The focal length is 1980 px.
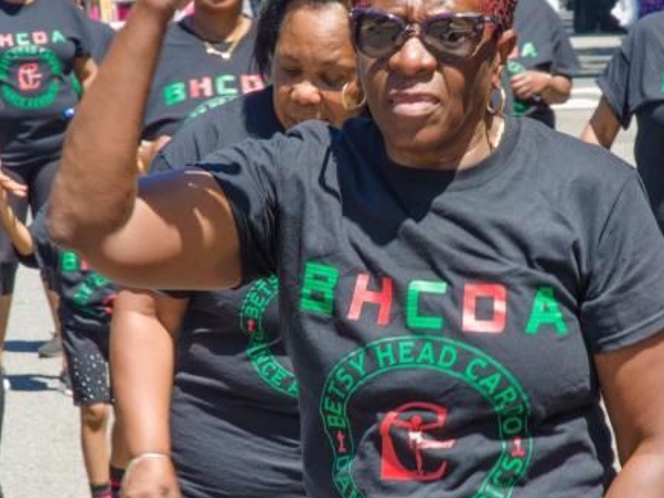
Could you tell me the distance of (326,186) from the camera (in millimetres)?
2748

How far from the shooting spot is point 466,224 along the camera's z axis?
2676 mm

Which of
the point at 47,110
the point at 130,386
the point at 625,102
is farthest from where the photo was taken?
the point at 47,110

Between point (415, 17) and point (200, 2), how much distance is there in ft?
9.03

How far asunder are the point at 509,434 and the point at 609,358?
17 centimetres

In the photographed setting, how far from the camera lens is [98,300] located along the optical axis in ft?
23.1

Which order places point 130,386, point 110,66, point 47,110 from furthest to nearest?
point 47,110
point 130,386
point 110,66

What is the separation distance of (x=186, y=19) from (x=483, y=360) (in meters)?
3.10

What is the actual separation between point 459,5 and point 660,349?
0.54 meters

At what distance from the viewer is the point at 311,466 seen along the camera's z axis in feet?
9.29

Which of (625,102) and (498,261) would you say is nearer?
(498,261)

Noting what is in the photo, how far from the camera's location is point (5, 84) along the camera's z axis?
361 inches

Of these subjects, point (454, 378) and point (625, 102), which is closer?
point (454, 378)

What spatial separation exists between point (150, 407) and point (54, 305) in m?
6.48

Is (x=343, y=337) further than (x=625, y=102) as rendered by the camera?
No

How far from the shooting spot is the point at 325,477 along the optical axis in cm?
279

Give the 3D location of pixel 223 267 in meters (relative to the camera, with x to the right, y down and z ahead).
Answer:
(-0.15, 0.03, 2.76)

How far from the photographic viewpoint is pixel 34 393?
32.5 ft

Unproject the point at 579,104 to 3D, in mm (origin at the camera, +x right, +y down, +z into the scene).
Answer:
(2951, -1726, 23525)

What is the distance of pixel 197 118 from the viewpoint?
13.4ft

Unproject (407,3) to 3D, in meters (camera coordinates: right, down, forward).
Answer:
(0.10, -0.33, 2.68)

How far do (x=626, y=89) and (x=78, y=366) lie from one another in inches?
86.8

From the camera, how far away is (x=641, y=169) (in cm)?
663
